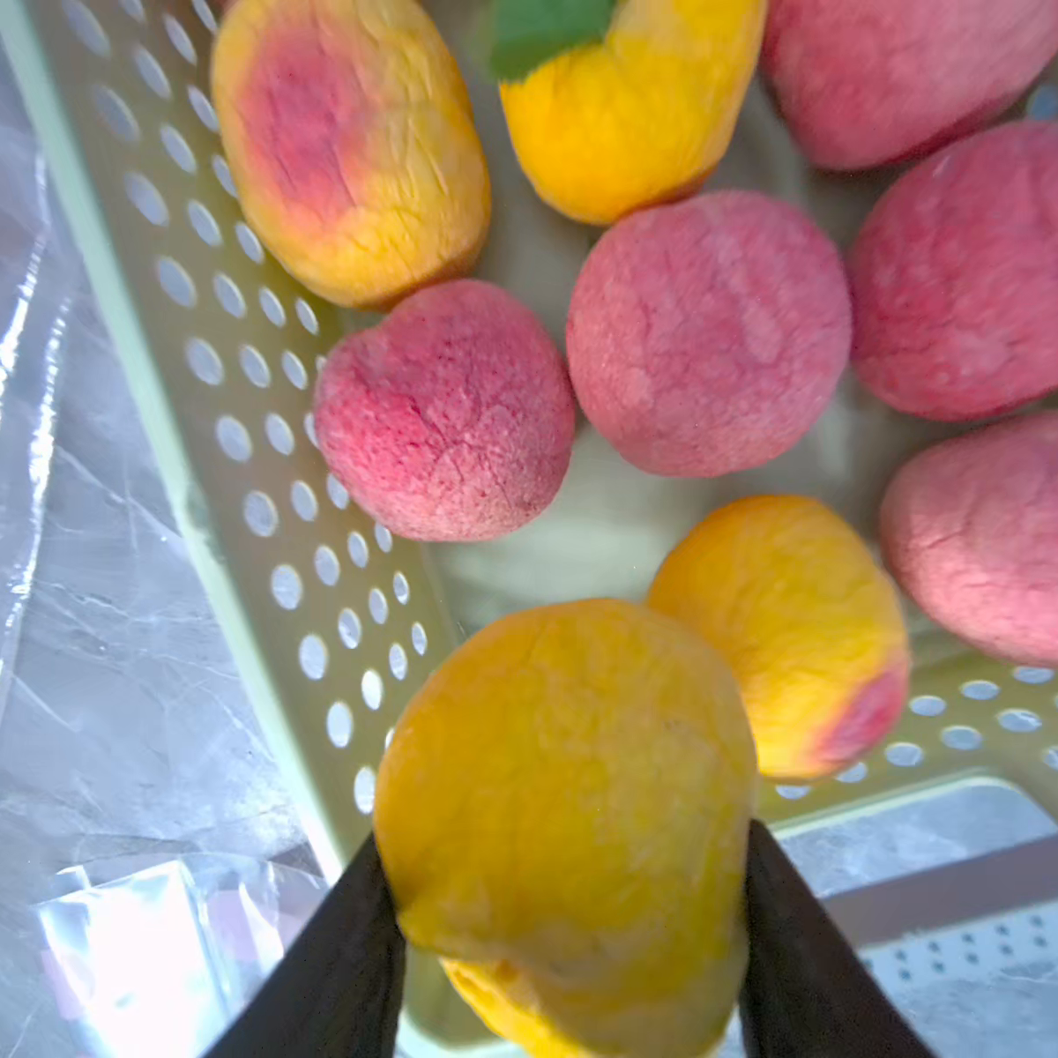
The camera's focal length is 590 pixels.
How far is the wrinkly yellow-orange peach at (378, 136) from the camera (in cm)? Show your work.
Physical size ≈ 5.3 cm
Edges: (231, 175), (470, 112)
Size in pixels = sqrt((470 - 231)^2 + (175 - 112)^2) = 247 px
Distance = focal length * physical size / size in pixels = 590 * 5.3 / 247 = 12.7 cm
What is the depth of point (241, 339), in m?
0.130
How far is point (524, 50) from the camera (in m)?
0.107
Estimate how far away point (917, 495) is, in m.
0.149
